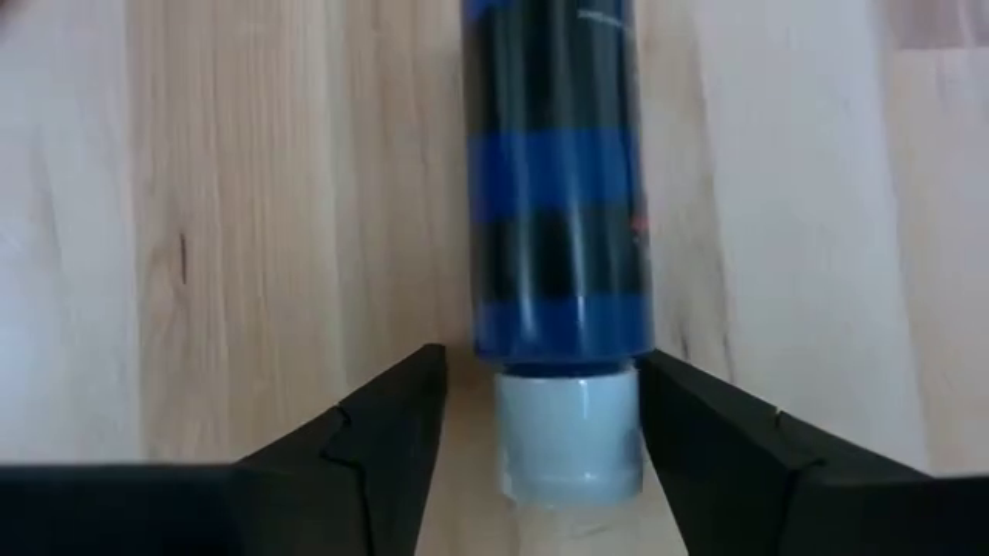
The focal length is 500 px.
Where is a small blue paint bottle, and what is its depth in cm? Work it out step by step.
Position in the image: (550, 87)
Opposite edges: (474, 254), (646, 247)
Apparent size = √((646 - 474)² + (254 - 247)²) = 172 px
Actual size ≈ 3.0 cm
Depth = focal length · actual size / apparent size = 500 · 3.0 / 172 = 8.7 cm
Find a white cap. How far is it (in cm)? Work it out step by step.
Position in the image: (567, 417)
Opposite edges: (500, 441), (639, 435)
Apparent size = √((639 - 500)² + (441 - 435)²) = 139 px
Actual size ≈ 2.4 cm
Depth = focal length · actual size / apparent size = 500 · 2.4 / 139 = 8.6 cm
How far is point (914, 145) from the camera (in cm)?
11.9
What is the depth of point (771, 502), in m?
0.062
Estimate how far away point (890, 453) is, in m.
0.114
